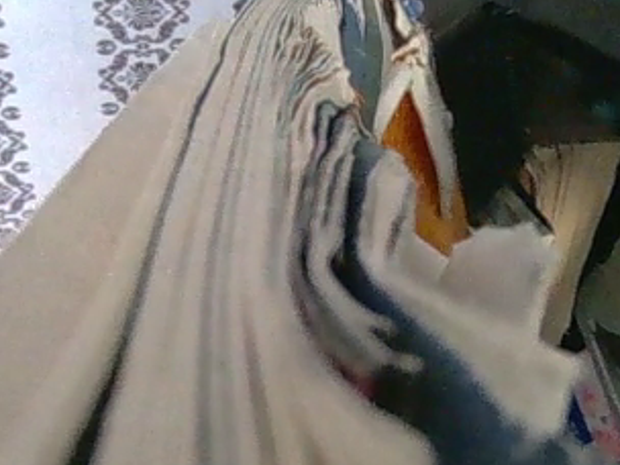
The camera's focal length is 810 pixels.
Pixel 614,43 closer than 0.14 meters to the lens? No.
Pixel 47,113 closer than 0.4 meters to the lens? No.
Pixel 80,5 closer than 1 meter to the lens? Yes.
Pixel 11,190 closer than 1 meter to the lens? Yes.
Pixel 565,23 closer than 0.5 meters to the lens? Yes.
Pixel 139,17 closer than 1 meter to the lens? Yes.
